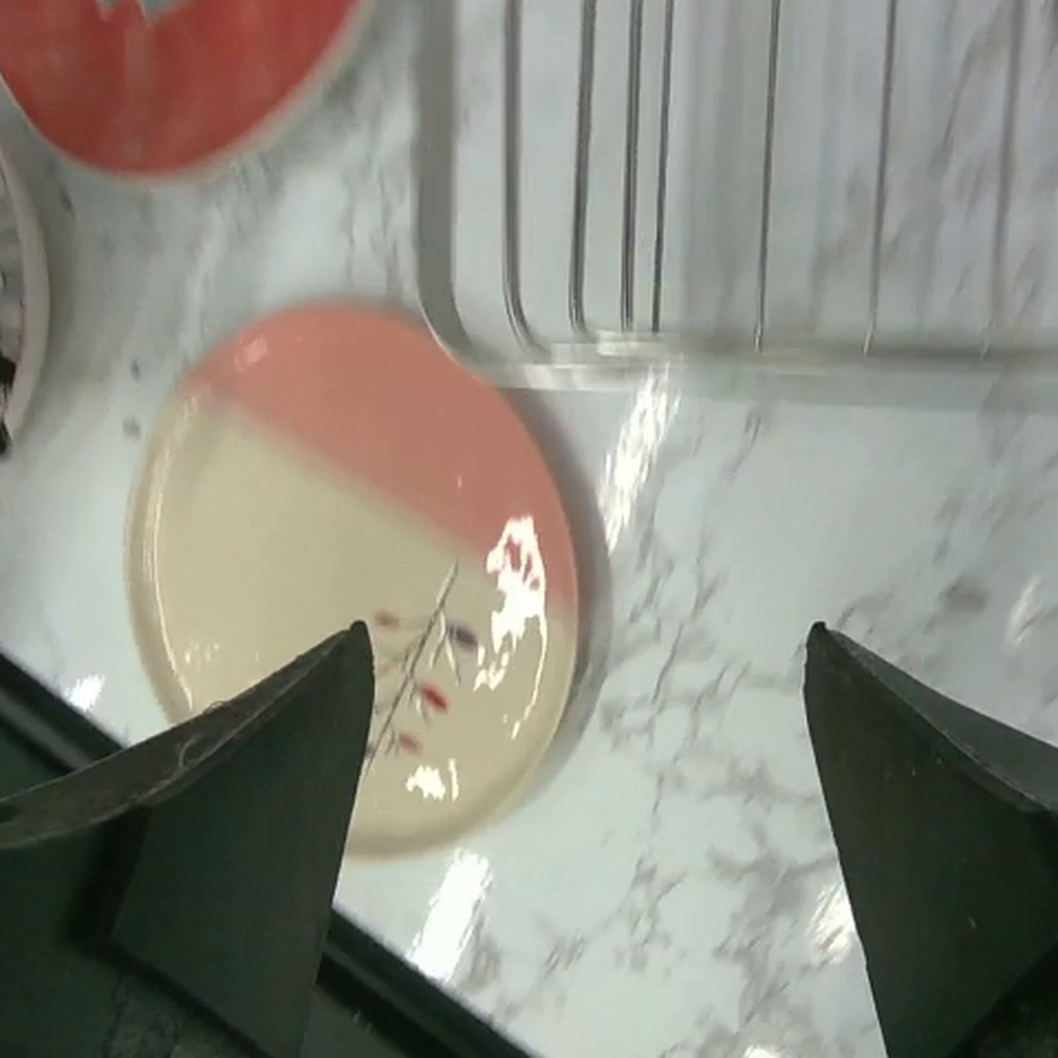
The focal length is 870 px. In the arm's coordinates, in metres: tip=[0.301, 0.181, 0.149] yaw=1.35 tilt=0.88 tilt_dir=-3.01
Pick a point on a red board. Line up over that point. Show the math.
Red board: at (142, 87)
Going straight down, the gripper lands at: (758, 573)
Gap right in the picture ~ -0.237 m
Gap up in the picture ~ 0.185 m
Picture right, in the arm's axes = (cos(yaw), sin(yaw)) = (cos(1.35), sin(1.35)) = (0.219, 0.976)
Picture up, in the arm's axes = (-sin(yaw), cos(yaw)) = (-0.976, 0.219)
Move = gap right * picture right + gap up * picture up = -0.237 * (0.219, 0.976) + 0.185 * (-0.976, 0.219) = (-0.232, -0.191) m
Goal = tip + move = (0.301, 0.181) + (-0.232, -0.191) = (0.069, -0.010) m
Distance to move = sqrt((-0.232)**2 + (-0.191)**2) = 0.301 m
Already lined up (within 0.02 m)? 0.301 >= 0.02, so no
